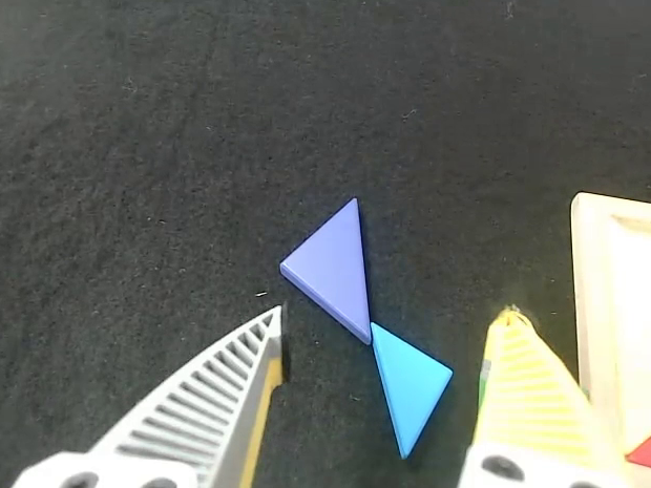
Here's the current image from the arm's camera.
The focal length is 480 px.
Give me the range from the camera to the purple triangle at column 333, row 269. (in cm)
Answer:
19.6
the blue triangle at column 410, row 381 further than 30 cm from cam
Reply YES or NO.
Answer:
NO
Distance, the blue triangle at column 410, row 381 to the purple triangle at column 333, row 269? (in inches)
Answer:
2.1
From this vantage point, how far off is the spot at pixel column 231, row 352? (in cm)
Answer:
11.0
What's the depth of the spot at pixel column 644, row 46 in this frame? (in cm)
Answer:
26.9
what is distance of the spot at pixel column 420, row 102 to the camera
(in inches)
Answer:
9.9
